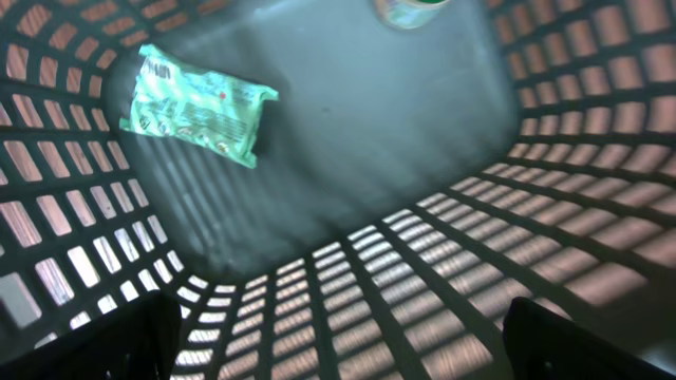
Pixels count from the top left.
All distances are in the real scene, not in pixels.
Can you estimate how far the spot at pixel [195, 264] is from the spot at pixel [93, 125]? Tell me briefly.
About 145 millimeters, straight-line.

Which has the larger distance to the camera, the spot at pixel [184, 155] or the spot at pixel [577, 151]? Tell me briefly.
The spot at pixel [184, 155] is deeper.

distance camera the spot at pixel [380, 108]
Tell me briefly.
Looks like 333 millimeters.

